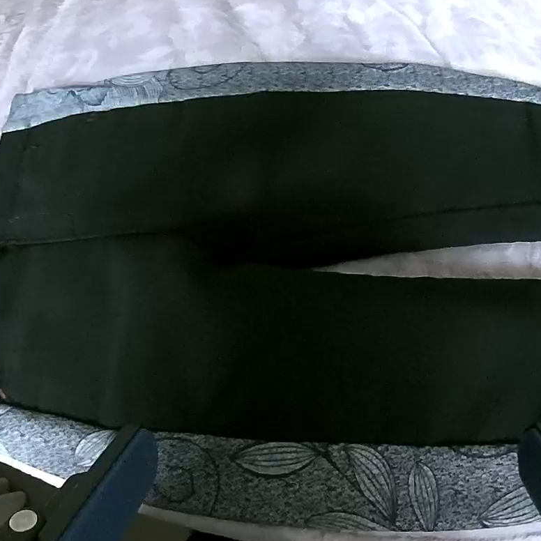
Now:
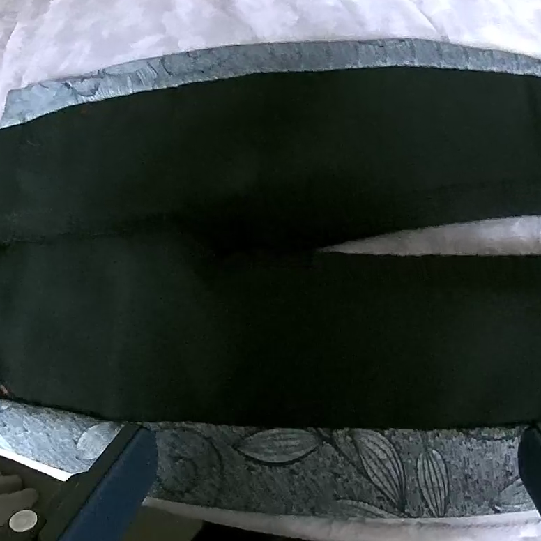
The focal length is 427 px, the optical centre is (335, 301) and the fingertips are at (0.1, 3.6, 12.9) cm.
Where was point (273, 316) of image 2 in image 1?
[272, 331]
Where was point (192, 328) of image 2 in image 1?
[192, 340]
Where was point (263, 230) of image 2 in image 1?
[262, 246]
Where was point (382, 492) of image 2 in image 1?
[374, 506]
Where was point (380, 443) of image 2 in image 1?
[373, 458]
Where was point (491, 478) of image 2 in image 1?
[480, 494]
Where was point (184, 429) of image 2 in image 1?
[182, 440]
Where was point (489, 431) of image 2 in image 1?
[479, 448]
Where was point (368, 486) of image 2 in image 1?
[361, 499]
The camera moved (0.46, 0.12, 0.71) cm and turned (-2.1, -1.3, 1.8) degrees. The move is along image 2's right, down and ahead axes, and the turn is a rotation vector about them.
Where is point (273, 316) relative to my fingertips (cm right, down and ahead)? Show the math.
Same point in image 1: (272, 331)
Lens distortion: small
With the camera's turn undone = (272, 331) rotated by (2.1, 1.3, -1.8) degrees = (283, 317)
Disparity in x = 283 - 273 = 10 px
Pixels from centre = 283 - 335 = -52 px
Depth = (focal length * move right - pixels from centre * move ahead) / disparity = (427 * 0.46 - (-52) * 0.71) / 10 = (196.42 - (-36.92)) / 10 = 233.34 / 10 = 23.3 cm
Right of the camera = (x - centre x) * depth / focal length = (273 - 335) * 23.3 / 427 = -3.4 cm
Down from the camera = (y - centre y) * depth / focal length = (316 - 301) * 23.3 / 427 = 0.8 cm
From the fingertips = (right, down, depth) - fingertips = (-3.4, 0.8, 23.3) - (0.1, 3.6, 12.9) = (-3.5, -2.8, 10.4) cm
Would the fingertips close on that exact spot? no
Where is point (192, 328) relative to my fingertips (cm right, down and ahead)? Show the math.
Same point in image 1: (192, 340)
Lens distortion: small
With the camera's turn undone = (192, 340) rotated by (2.1, 1.3, -1.8) degrees = (204, 328)
Disparity in x = 204 - 192 = 12 px
Pixels from centre = 204 - 335 = -131 px
Depth = (focal length * move right - pixels from centre * move ahead) / disparity = (427 * 0.46 - (-131) * 0.71) / 12 = (196.42 - (-93.01)) / 12 = 289.43 / 12 = 24.1 cm
Right of the camera ≈ -8.4 cm
Down from the camera ≈ 1.5 cm
From the fingertips = (right, down, depth) - fingertips = (-8.4, 1.5, 24.1) - (0.1, 3.6, 12.9) = (-8.5, -2.1, 11.2) cm
Would the fingertips close on that exact spot? no
